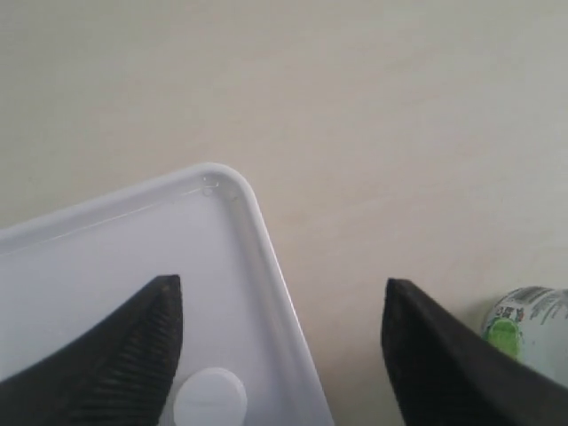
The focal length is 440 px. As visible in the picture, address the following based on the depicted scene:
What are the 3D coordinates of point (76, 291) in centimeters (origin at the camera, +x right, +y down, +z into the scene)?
(-12.9, 6.2, 27.7)

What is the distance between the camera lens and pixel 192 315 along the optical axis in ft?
0.89

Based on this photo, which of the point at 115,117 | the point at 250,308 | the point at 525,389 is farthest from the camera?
the point at 115,117

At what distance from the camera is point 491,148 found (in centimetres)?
30.5

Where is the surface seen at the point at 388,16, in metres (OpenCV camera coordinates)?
(0.080, -0.134, 0.333)

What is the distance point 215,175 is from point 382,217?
0.381ft

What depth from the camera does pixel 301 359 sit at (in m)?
0.26

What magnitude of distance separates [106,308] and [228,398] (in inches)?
3.65

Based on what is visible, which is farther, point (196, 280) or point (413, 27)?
point (413, 27)

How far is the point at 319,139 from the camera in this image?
1.006 ft

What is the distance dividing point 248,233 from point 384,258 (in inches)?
3.56

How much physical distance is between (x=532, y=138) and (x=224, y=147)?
21.5cm

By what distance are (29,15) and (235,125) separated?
18.3 centimetres

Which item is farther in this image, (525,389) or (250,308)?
(250,308)

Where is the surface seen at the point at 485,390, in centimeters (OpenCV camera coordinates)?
(3.2, 3.1, 6.9)

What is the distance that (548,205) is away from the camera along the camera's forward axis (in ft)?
0.97

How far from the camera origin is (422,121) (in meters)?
0.31

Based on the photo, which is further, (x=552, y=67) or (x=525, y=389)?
(x=552, y=67)

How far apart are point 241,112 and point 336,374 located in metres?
0.18

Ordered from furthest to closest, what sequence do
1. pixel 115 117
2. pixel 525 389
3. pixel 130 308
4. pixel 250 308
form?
pixel 115 117 > pixel 250 308 > pixel 130 308 > pixel 525 389

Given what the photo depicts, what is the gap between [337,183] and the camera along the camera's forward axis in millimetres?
298

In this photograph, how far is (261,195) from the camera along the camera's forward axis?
0.29m

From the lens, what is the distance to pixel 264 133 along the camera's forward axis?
1.008ft
